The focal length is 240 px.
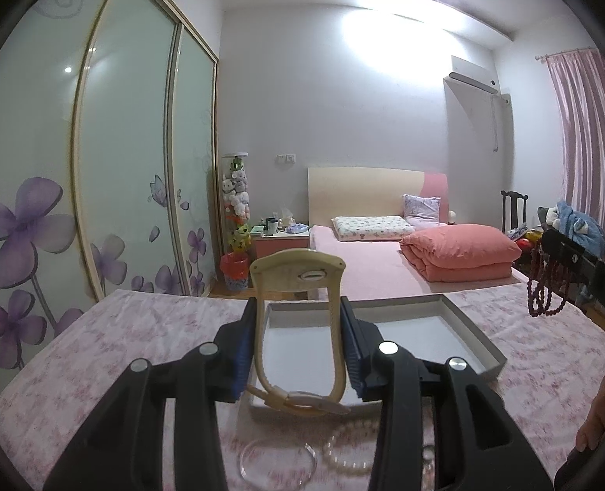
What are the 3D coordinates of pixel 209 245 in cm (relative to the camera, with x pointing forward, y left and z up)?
(201.9, 82.2, 0.4)

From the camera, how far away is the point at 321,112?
2.008m

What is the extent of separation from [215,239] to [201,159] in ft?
2.533

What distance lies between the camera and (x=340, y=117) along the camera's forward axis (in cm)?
202.0

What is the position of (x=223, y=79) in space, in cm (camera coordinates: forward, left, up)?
(188.1, 78.1, 166.2)

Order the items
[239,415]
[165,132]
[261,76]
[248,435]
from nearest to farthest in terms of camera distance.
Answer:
[248,435] < [239,415] < [165,132] < [261,76]

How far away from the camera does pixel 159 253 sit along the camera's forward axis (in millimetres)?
1247

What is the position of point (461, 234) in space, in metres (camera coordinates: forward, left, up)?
(1.161, -0.920, 0.063)

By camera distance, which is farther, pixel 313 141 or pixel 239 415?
pixel 313 141

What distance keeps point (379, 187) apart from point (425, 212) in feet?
1.681

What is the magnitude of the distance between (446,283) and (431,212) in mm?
1168

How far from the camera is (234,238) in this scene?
2.098 m

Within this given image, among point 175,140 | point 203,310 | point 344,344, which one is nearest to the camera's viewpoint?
point 344,344

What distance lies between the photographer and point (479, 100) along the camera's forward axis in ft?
6.190

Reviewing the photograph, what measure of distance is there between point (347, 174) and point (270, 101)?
3.346ft

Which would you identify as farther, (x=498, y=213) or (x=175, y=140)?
(x=498, y=213)

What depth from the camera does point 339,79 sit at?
6.247 feet

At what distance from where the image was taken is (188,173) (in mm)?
1565

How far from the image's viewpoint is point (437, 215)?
2.071 meters

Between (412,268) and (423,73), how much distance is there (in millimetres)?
2176

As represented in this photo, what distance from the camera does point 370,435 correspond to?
181mm

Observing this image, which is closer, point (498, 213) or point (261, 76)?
point (261, 76)

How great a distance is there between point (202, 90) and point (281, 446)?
7.526 ft
